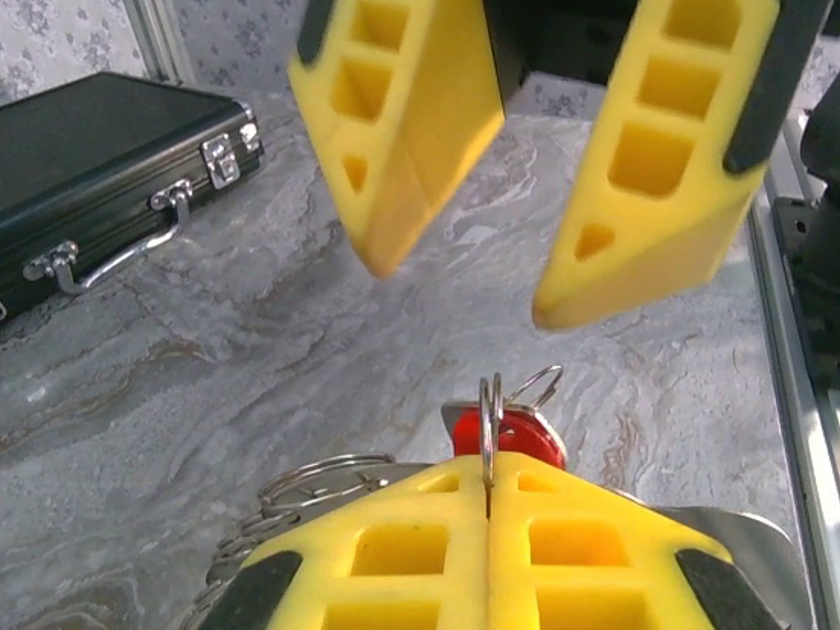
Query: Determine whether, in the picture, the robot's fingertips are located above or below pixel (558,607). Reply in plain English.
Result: In the picture, the robot's fingertips are above pixel (558,607).
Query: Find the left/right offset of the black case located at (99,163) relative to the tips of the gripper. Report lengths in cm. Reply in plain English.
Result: The lateral shift required before the jaws line up with the black case located at (99,163) is 26.9 centimetres to the left.
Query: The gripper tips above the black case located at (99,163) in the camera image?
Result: No.
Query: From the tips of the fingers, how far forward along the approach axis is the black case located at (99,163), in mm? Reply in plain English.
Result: Looking down the gripper's axis, the fingertips are behind the black case located at (99,163) by 334 millimetres.
